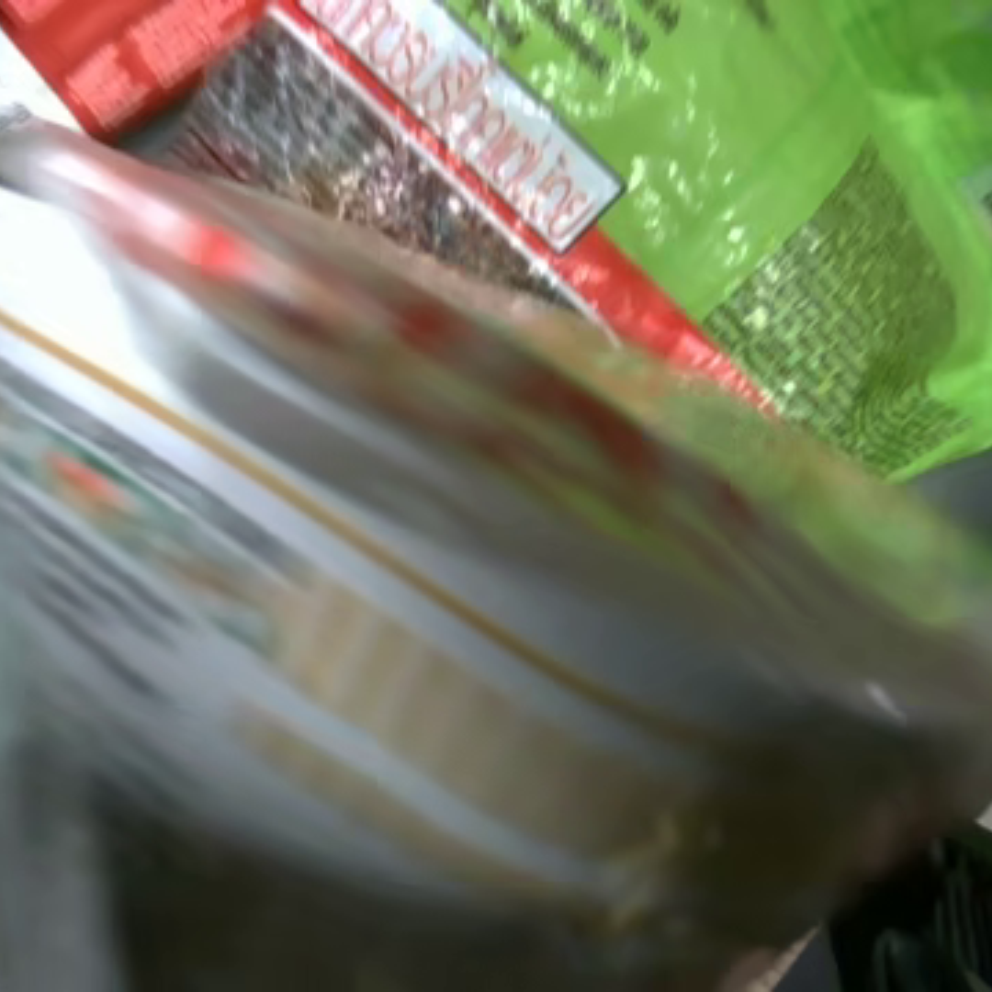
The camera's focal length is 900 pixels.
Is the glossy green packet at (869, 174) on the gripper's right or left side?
right
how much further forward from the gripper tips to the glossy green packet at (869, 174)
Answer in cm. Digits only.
5.7
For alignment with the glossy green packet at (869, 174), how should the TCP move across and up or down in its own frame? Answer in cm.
right by 6.8, then up by 5.9
